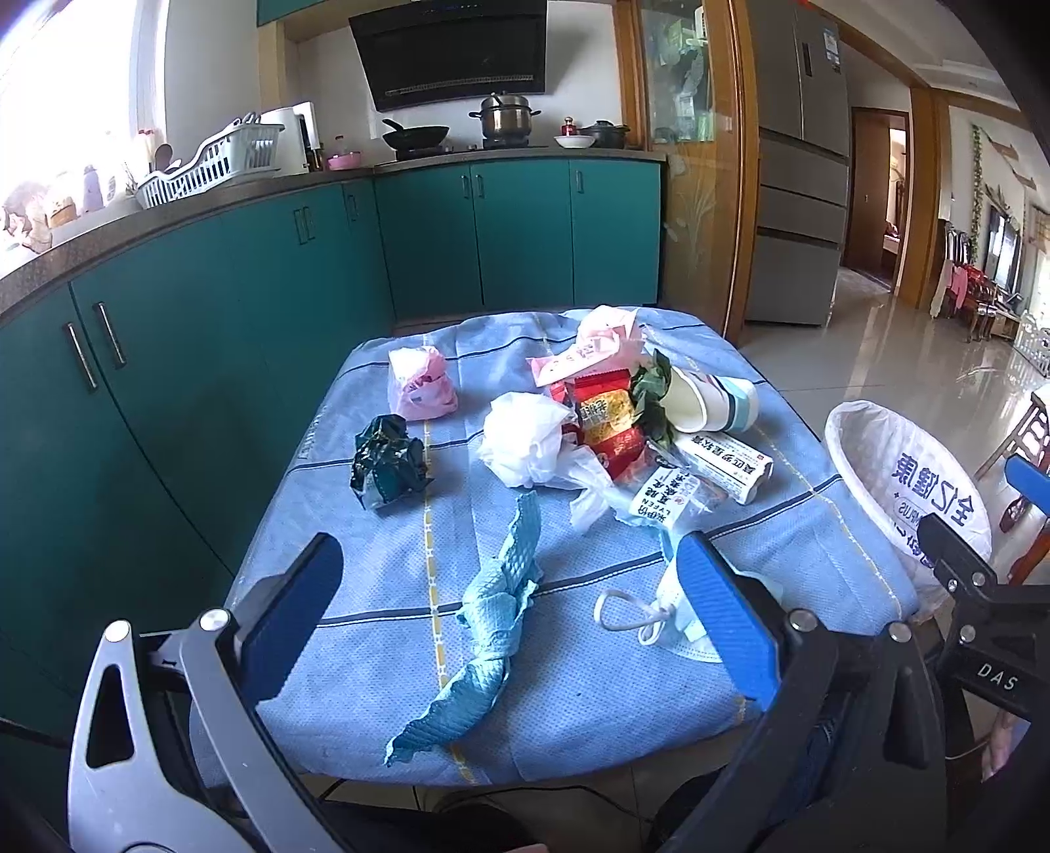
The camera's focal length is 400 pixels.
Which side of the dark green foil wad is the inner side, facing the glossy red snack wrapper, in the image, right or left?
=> right
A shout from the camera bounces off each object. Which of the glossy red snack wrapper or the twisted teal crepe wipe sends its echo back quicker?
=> the twisted teal crepe wipe
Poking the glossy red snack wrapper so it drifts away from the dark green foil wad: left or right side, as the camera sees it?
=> left
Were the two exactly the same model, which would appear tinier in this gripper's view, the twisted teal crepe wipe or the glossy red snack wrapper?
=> the glossy red snack wrapper
